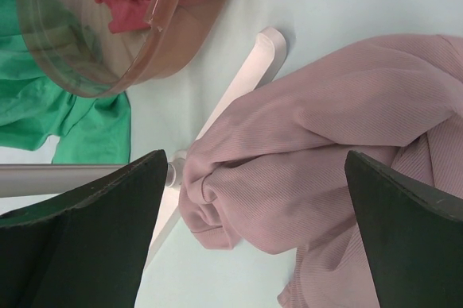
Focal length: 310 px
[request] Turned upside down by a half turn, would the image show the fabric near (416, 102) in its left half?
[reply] yes
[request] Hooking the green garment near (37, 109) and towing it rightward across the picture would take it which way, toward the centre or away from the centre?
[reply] toward the centre
